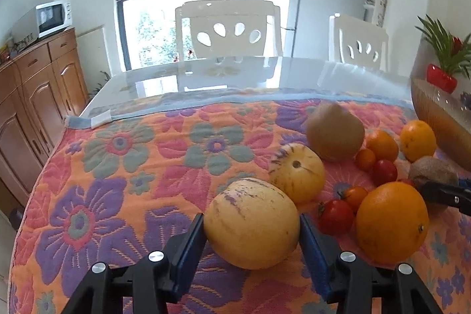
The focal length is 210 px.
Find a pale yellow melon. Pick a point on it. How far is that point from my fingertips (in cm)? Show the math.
Where the fingertips would meet: pixel (251, 220), depth ≈ 13.1 cm
Pale yellow melon: pixel (251, 223), depth ≈ 9.4 cm
Forward = object depth - fingertip depth = 9.4 - 13.1 = -3.7 cm
Right of the fingertips ≈ 0.0 cm
Down from the fingertips ≈ -0.8 cm
Distance = √(forward² + right² + down²) = √((-3.7)² + 0.0² + (-0.8)²) = 3.8 cm
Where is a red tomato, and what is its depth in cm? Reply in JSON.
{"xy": [336, 216], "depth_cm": 13.4}
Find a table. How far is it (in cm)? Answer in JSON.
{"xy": [218, 70], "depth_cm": 39.7}
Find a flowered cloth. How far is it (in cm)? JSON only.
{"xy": [119, 180], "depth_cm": 16.2}
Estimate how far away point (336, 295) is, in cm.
6.1
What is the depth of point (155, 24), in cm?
127.8
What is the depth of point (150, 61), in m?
1.51
